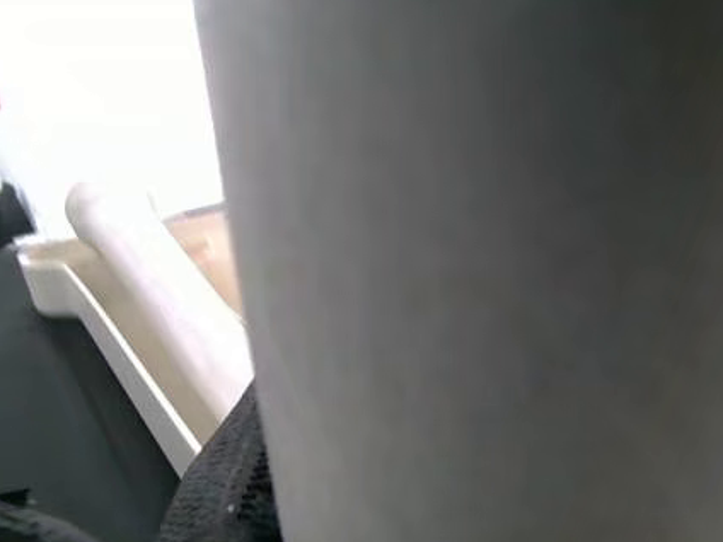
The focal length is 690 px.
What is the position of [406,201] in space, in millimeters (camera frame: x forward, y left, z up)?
(45, -3, 5)

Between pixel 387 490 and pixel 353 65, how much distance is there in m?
0.033

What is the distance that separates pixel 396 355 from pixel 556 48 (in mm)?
24

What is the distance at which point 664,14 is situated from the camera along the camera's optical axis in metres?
0.036

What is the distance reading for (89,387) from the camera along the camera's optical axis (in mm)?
416

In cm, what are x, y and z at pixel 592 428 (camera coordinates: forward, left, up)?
(4.8, -1.6, -1.1)

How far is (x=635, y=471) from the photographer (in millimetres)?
49

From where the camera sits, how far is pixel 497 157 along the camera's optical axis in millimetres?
41

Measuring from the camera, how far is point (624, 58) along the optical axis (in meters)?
0.037

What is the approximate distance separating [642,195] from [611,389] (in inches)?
0.56

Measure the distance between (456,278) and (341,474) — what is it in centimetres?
2.2

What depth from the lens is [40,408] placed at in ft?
1.326

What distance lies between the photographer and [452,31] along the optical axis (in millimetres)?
39

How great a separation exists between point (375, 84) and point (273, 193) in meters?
0.013

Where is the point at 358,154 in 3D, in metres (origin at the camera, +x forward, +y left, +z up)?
(0.045, 0.000, 0.008)

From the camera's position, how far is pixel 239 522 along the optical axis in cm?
6.5

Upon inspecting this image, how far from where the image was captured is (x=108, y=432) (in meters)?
0.374
